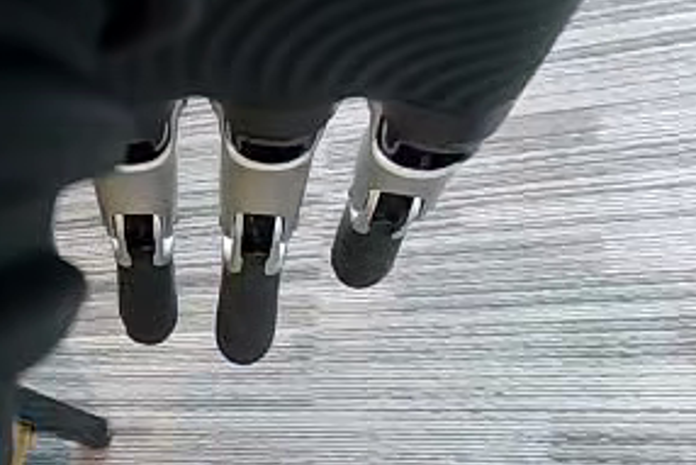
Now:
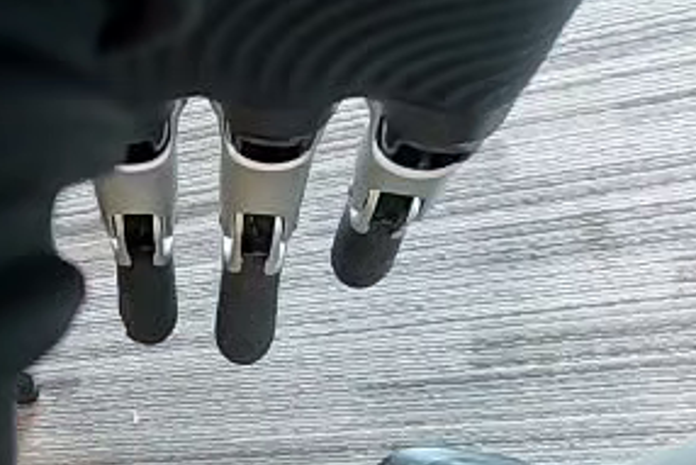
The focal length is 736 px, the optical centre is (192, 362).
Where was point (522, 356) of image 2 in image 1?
[603, 455]
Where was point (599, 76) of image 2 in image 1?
out of view
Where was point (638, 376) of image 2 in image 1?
out of view
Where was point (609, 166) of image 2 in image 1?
out of view
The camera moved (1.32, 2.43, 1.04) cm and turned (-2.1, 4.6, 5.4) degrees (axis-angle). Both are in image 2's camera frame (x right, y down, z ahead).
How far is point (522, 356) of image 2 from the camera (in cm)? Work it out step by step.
Match in image 1: (603, 455)
Lens distortion: small
Without the rotation = (603, 455) rotated by (2.1, -4.6, -5.4) degrees = (533, 390)
Parallax in y = 390 - 356 = 34 px
Pixels from centre = 390 - 362 = 28 px
Depth = (focal length * move down - pixels from centre * move ahead) / parallax = (736 * 2.43 - 28 * 1.04) / 34 = (1788.48 - 29.12) / 34 = 1759.36 / 34 = 51.7 cm
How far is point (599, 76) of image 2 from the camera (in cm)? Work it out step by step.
Match in image 1: out of view, so can't triangulate
Depth: about 53.5 cm
